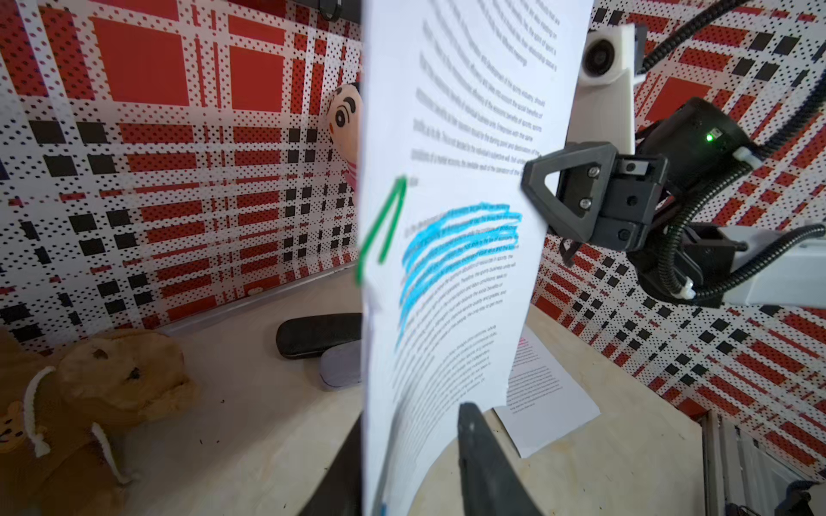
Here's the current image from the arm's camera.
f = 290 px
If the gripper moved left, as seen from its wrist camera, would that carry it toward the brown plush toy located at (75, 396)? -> yes
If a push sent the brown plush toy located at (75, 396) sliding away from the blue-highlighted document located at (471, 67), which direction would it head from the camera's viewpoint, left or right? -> left
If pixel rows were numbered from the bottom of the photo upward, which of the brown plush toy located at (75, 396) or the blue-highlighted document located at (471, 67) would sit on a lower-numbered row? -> the brown plush toy
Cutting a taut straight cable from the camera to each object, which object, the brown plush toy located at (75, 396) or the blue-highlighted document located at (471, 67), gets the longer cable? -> the brown plush toy
